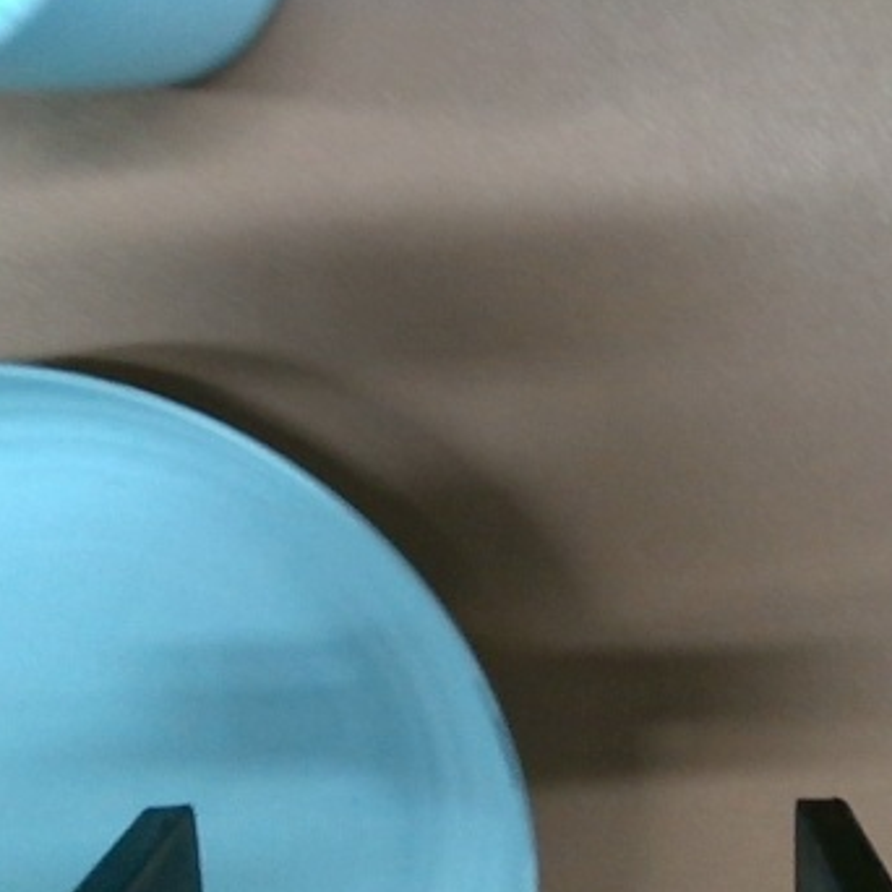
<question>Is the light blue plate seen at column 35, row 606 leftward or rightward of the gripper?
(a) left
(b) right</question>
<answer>(a)</answer>
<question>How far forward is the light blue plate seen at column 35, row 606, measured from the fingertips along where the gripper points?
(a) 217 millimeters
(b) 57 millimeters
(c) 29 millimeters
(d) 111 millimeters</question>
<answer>(b)</answer>
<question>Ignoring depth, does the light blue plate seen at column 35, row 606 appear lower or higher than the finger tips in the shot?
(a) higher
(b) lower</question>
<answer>(a)</answer>
